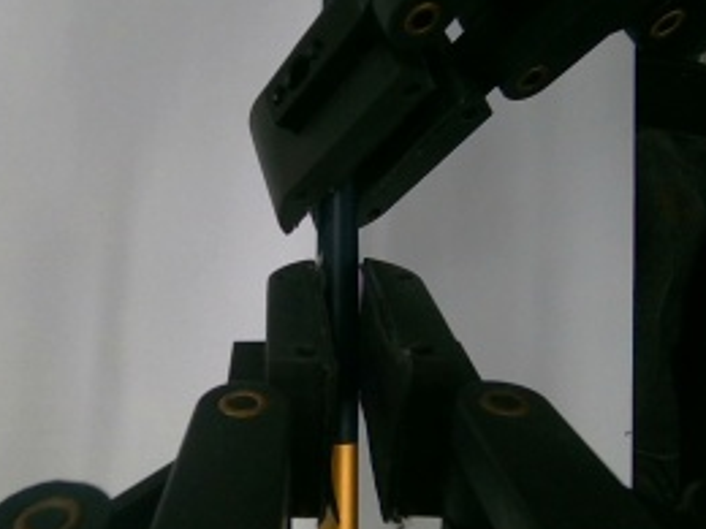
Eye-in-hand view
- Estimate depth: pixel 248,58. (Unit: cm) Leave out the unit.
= 21.6
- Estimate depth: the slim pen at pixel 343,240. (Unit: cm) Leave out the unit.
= 9.5
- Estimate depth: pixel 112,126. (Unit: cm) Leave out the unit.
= 20.6
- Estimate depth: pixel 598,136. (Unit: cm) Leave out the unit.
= 23.3
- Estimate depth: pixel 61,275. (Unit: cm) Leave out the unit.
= 19.7
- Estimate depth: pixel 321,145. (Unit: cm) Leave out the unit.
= 9.6
